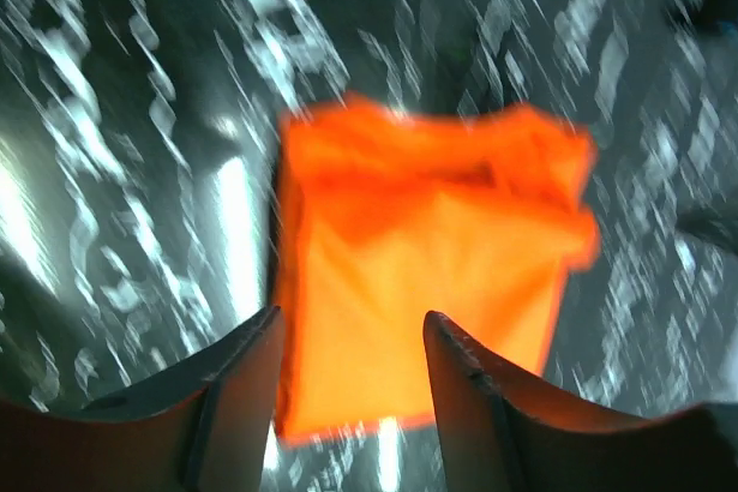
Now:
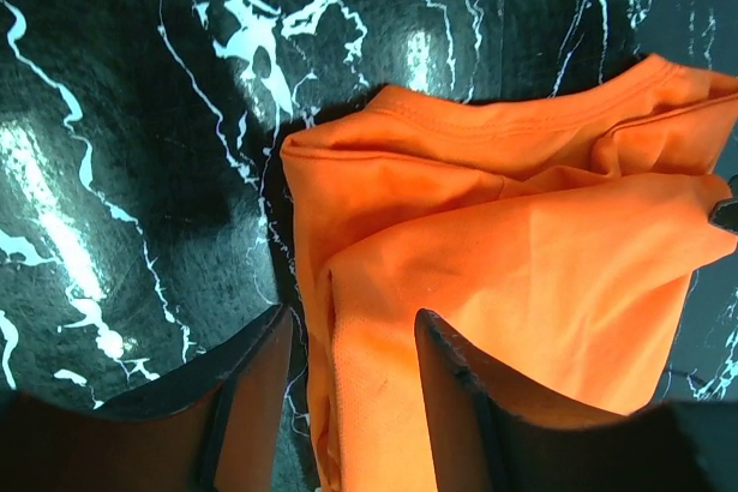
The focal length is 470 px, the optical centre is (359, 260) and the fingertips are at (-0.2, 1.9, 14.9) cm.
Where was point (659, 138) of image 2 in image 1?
[532, 162]
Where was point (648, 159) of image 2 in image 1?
[525, 176]
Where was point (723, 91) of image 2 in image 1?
[573, 136]
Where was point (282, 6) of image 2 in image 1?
[287, 30]
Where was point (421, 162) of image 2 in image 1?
[369, 147]
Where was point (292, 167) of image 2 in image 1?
[284, 132]
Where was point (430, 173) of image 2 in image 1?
[374, 155]
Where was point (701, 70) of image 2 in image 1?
[558, 119]
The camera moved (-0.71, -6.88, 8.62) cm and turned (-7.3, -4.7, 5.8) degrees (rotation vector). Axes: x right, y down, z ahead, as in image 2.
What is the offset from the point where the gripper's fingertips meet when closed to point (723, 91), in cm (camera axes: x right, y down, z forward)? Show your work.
Same point in image 1: (573, 136)
Lens distortion: small
Without the rotation = (573, 136) rotated by (7.3, 4.7, -5.8) degrees = (615, 37)
Shift in x = 615 - 723 = -108 px
Pixels from centre = 615 - 359 = 256 px
Depth = (focal length × move right - pixels from centre × move ahead) / shift = (470 × (-0.71) - 256 × 8.62) / (-108) = (-333.7 - 2206.72) / (-108) = -2540.42 / (-108) = 23.5 cm
Right of the camera ≈ 18.5 cm
Down from the camera ≈ -8.5 cm
Offset = (right, down, depth) - fingertips = (18.5, -8.5, 23.5) - (-0.2, 1.9, 14.9) = (18.7, -10.4, 8.6) cm
Would the fingertips close on that exact spot? no
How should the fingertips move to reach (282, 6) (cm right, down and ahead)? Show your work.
Same point in image 1: (287, 30)
Lens distortion: small
Without the rotation = (287, 30) rotated by (7.3, 4.7, -5.8) degrees = (295, -39)
Shift in y = -39 - 6 = -45 px
Pixels from centre = -39 - 260 = -299 px
Depth = (focal length × move down - pixels from centre × move ahead) / shift = (470 × (-6.88) - (-299) × 8.62) / (-45) = (-3233.6 - (-2577.38)) / (-45) = -656.22 / (-45) = 14.6 cm
Right of the camera = (x - centre x) × depth / focal length = (282 - 359) × 14.6 / 470 = -2.4 cm
Down from the camera = (y - centre y) × depth / focal length = (6 - 260) × 14.6 / 470 = -7.9 cm
Offset = (right, down, depth) - fingertips = (-2.4, -7.9, 14.6) - (-0.2, 1.9, 14.9) = (-2.2, -9.8, -0.3) cm
Would the fingertips close on that exact spot? no
